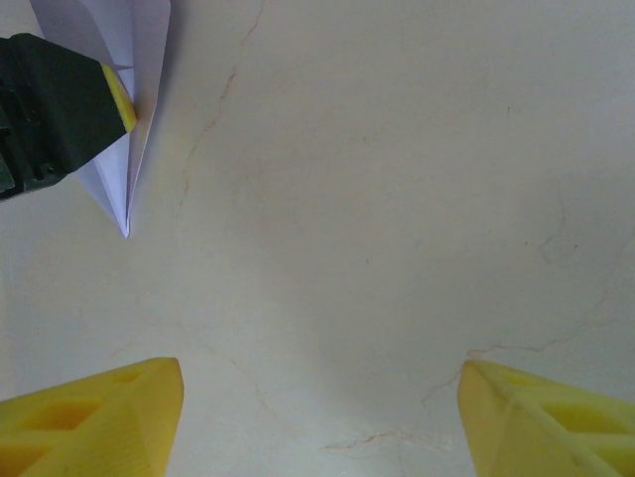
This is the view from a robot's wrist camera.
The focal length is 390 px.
Input: Distance and direction, both horizontal and vertical, from the gripper's aim to the paper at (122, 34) in cm? Positive means right and down.
Output: [-12.1, -7.8]
Input: Along the approach vector, what's the offset from the TCP to the paper in cm?
Output: 19.7
